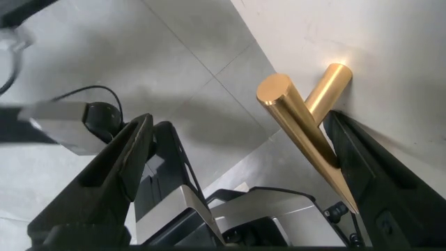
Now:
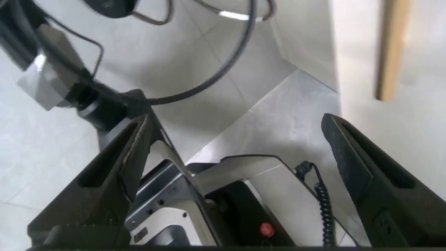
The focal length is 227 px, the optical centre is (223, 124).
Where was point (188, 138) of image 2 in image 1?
[207, 165]
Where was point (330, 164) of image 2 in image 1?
hidden
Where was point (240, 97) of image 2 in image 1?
[258, 127]
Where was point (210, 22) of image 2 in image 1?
[219, 66]
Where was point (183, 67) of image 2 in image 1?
[196, 105]
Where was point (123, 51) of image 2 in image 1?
[136, 97]
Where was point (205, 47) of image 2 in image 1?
[216, 88]
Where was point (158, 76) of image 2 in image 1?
[172, 114]
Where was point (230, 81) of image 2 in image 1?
[246, 115]
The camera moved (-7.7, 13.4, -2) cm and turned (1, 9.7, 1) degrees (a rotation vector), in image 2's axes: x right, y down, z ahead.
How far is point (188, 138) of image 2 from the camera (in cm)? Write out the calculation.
In image 1: (207, 165)
Lens distortion: small
Corrected for the turn = (207, 165) rotated by (-1, -9.7, -1) degrees = (168, 171)
Parallax in y = 171 - 138 = 33 px
Pixels from centre = 171 - 124 = 47 px
Depth = (focal length × move down - pixels from centre × move ahead) / parallax = (227 × 13.4 - 47 × (-2)) / 33 = (3041.8 - (-94)) / 33 = 3135.8 / 33 = 95.0 cm
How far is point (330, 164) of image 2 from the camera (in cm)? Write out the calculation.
In image 1: hidden, so can't triangulate
Depth ≈ 72.6 cm
